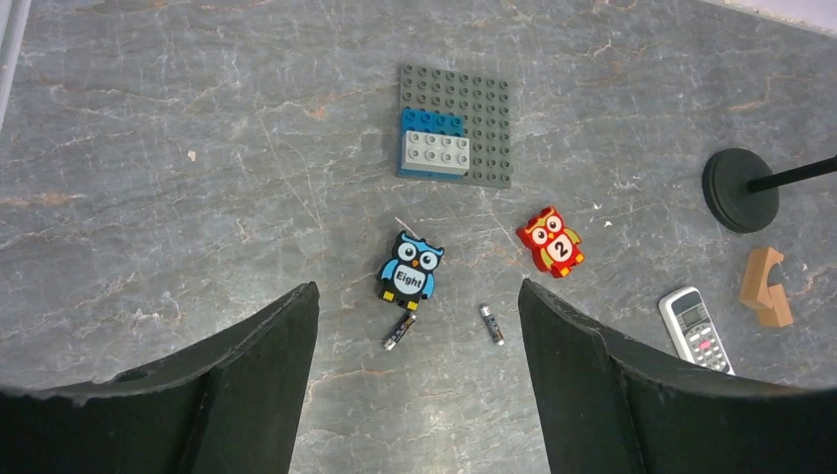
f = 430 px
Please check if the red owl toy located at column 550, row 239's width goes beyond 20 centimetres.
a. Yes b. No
b
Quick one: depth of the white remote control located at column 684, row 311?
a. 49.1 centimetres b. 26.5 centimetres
a
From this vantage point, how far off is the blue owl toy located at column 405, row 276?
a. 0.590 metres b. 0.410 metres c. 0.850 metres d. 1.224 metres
b
